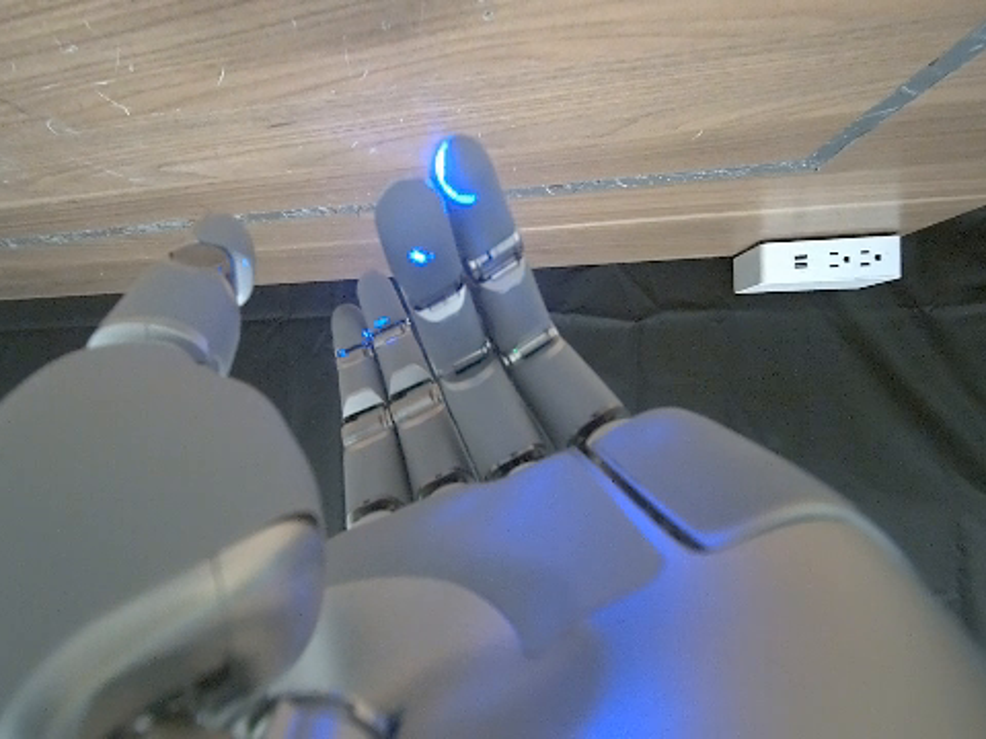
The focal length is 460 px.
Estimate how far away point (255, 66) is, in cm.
22.2
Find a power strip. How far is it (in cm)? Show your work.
Pixel: (851, 263)
Opposite edges: (816, 241), (818, 290)
Size in the image = sqrt((818 - 816)^2 + (290 - 241)^2) = 49 px
Actual size: about 5.3 cm
Depth = focal length * actual size / size in the image = 460 * 5.3 / 49 = 49.8 cm
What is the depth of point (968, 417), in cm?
51.1
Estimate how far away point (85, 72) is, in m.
0.225
